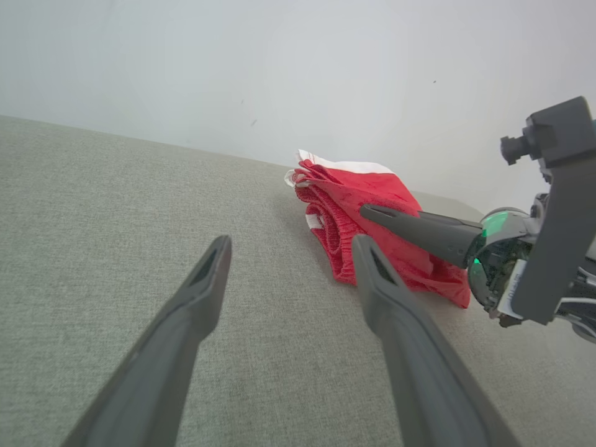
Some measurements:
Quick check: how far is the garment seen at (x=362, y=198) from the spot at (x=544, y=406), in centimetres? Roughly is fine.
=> 23 cm
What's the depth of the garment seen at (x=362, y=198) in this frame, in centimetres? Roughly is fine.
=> 24 cm
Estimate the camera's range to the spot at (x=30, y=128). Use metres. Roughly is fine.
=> 0.30 m
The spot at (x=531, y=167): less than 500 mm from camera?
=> no
